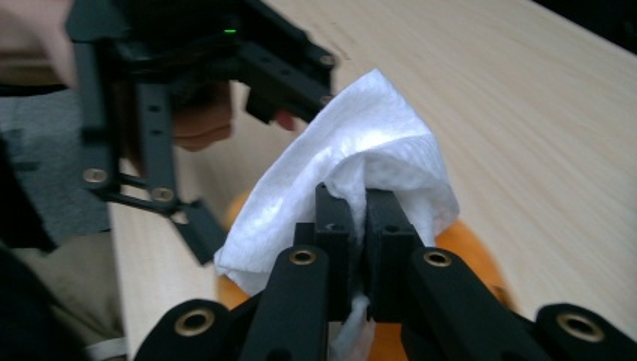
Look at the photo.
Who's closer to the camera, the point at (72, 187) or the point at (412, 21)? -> the point at (412, 21)
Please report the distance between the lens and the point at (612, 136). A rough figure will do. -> roughly 31 centimeters
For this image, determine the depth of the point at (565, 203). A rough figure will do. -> roughly 26 centimeters
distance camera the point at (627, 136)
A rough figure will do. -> roughly 31 centimeters
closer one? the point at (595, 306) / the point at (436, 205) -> the point at (436, 205)
